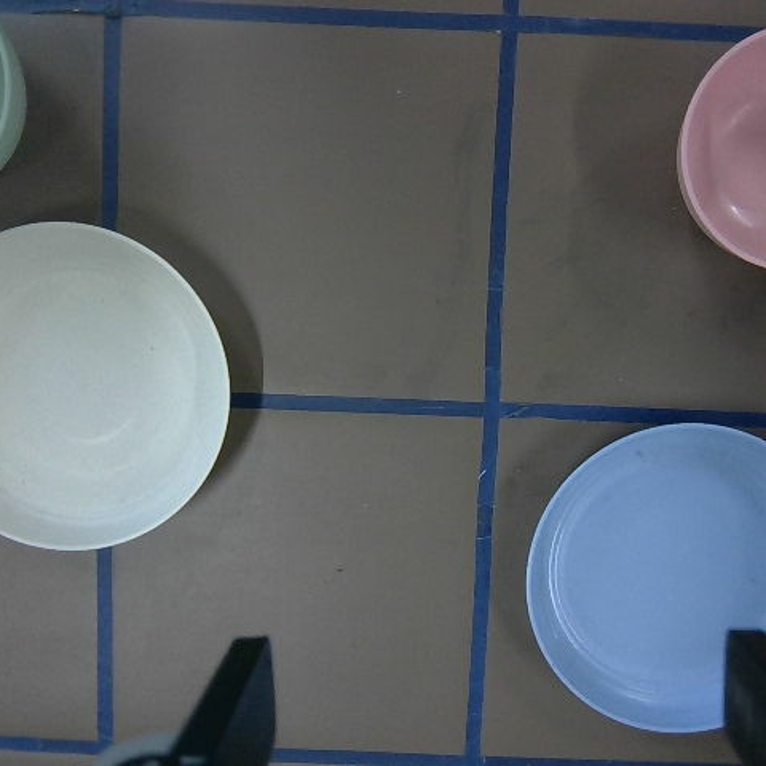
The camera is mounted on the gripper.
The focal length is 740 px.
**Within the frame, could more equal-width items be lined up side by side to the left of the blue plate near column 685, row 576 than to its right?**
Yes

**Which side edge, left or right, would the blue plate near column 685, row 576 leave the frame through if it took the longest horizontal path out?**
Left

